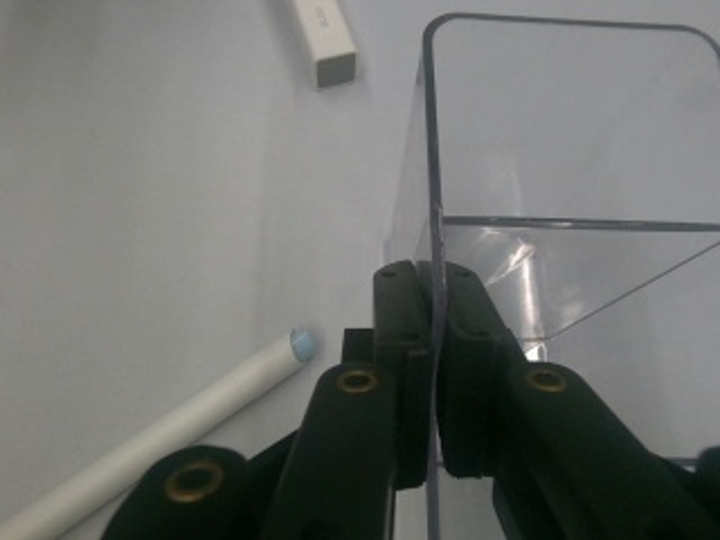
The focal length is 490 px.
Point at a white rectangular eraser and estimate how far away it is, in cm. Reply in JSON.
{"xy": [320, 25], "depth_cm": 19.9}
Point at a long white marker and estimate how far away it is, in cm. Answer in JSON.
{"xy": [262, 372], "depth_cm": 16.4}
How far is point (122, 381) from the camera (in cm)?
16.7
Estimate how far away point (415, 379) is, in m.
0.08
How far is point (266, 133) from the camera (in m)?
0.20
